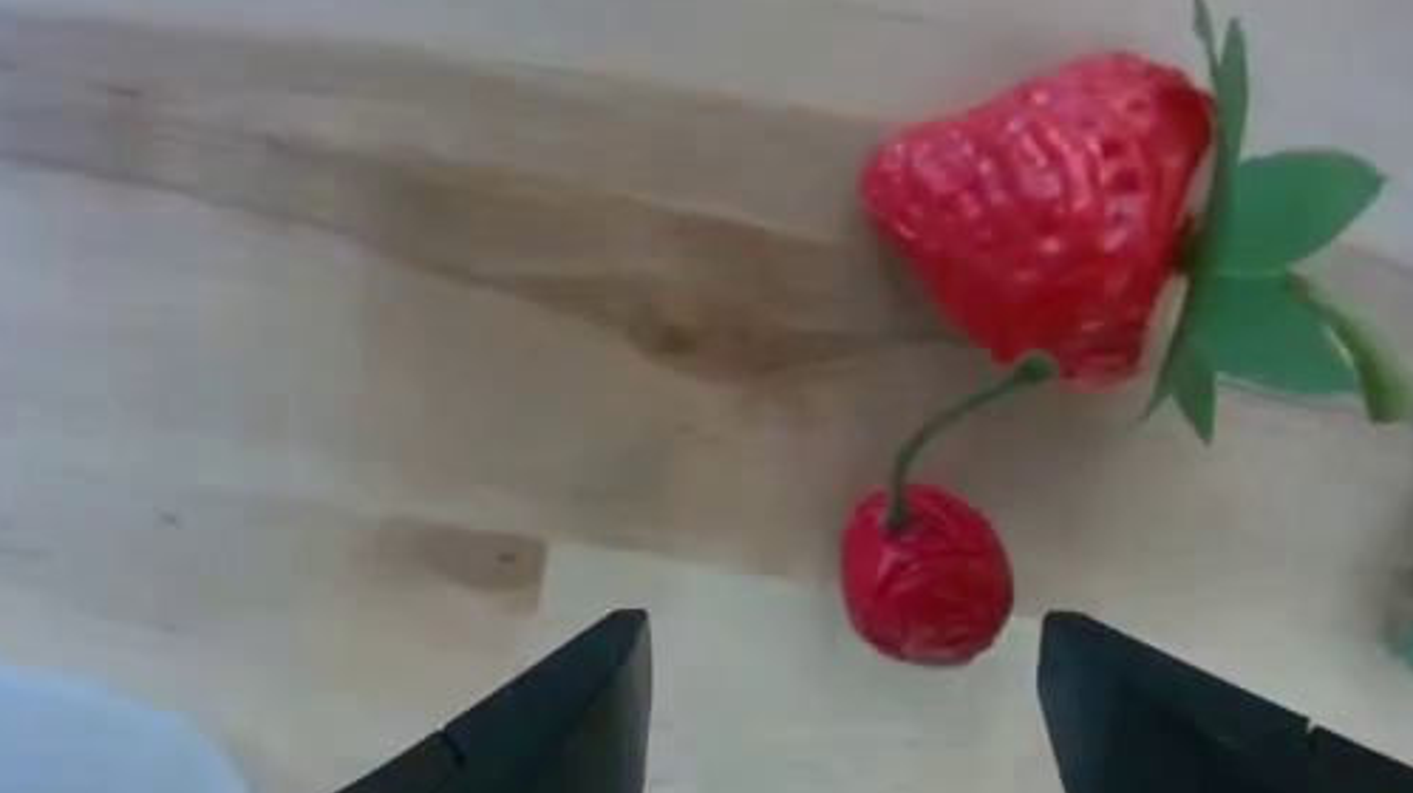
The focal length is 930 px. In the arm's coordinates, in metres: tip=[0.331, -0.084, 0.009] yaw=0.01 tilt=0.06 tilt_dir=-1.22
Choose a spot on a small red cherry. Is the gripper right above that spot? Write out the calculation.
Small red cherry: pixel (927, 576)
Spot straight below the gripper: (871, 643)
Gap right in the picture ≈ 0.006 m
Gap up in the picture ≈ 0.009 m
Picture right, in the arm's axes = (cos(yaw), sin(yaw)) = (cos(0.01), sin(0.01)) = (1.000, 0.010)
Picture up, in the arm's axes = (-sin(yaw), cos(yaw)) = (-0.010, 1.000)
Move = gap right × picture right + gap up × picture up = 0.006 × (1.000, 0.010) + 0.009 × (-0.010, 1.000) = (0.006, 0.009) m
New position = tip + move = (0.331, -0.084) + (0.006, 0.009) = (0.337, -0.075) m
Distance to move = √(0.006² + 0.009²) = 0.011 m
Lined up (within 0.02 m)? 0.011 < 0.02, so yes
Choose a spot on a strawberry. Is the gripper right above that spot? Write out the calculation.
Strawberry: pixel (1049, 216)
Spot straight below the gripper: (871, 643)
Gap right in the picture ≈ 0.012 m
Gap up in the picture ≈ 0.051 m
Picture right, in the arm's axes = (cos(yaw), sin(yaw)) = (cos(0.01), sin(0.01)) = (1.000, 0.010)
Picture up, in the arm's axes = (-sin(yaw), cos(yaw)) = (-0.010, 1.000)
Move = gap right × picture right + gap up × picture up = 0.012 × (1.000, 0.010) + 0.051 × (-0.010, 1.000) = (0.011, 0.051) m
New position = tip + move = (0.331, -0.084) + (0.011, 0.051) = (0.342, -0.033) m
Distance to move = √(0.011² + 0.051²) = 0.052 m
Lined up (within 0.02 m)? 0.052 ≥ 0.02, so no
